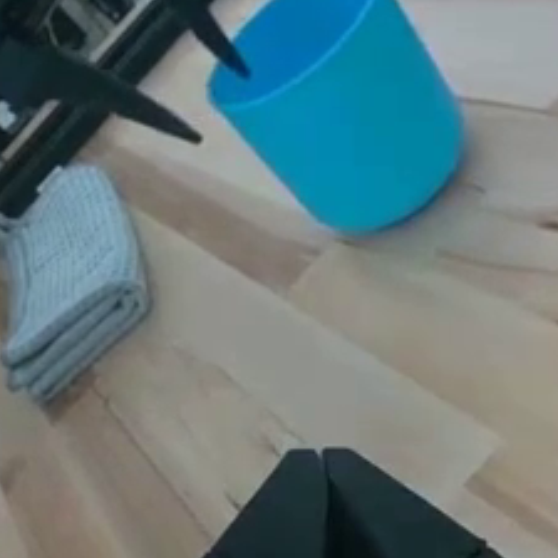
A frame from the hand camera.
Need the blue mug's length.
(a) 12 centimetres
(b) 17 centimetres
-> a
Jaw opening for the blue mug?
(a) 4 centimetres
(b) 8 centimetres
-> b
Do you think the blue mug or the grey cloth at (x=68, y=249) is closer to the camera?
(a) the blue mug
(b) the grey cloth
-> a
